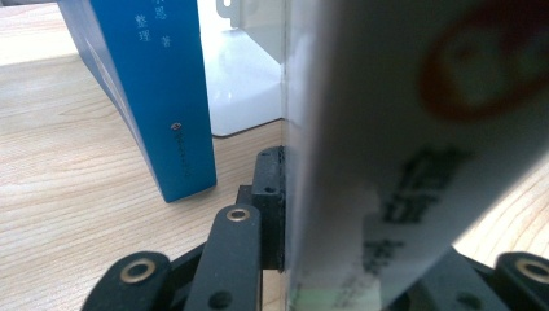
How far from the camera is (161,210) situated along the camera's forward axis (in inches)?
5.41

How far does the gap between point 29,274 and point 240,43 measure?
0.218 metres

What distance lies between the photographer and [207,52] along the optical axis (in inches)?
9.45

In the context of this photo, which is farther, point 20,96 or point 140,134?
point 20,96

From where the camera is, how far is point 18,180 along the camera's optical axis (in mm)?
140

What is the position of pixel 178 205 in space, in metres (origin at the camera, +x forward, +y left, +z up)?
(0.140, 0.048, -0.025)

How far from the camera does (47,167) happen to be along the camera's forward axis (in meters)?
0.147

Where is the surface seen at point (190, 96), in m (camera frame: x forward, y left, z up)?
(0.104, 0.031, 0.022)

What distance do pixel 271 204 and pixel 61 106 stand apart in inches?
6.80

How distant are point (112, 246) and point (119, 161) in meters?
0.051

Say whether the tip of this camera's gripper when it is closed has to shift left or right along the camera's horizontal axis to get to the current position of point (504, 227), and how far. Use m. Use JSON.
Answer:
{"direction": "right", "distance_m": 0.115}

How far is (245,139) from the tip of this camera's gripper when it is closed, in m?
0.072

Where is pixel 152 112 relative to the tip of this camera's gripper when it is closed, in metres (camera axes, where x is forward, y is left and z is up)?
(-0.012, 0.055, 0.022)

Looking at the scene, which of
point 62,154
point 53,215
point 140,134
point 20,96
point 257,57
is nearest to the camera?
point 140,134

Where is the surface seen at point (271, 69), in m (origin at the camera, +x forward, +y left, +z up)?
(0.230, 0.002, 0.070)

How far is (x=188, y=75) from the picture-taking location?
0.098 metres

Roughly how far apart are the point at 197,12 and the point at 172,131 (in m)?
0.046

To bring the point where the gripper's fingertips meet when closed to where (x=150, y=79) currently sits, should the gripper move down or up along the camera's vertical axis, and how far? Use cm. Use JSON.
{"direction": "up", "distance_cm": 3.1}

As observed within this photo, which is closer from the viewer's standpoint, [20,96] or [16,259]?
[16,259]

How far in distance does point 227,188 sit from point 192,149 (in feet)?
0.118

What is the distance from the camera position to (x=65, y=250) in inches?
4.72

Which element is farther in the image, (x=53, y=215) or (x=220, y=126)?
(x=220, y=126)

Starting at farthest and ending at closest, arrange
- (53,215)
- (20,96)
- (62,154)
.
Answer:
(20,96) → (62,154) → (53,215)

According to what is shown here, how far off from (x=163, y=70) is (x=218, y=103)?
0.103 meters

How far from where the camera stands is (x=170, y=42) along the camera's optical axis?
8.7cm

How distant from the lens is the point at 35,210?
131mm

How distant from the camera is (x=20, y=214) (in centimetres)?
12.9
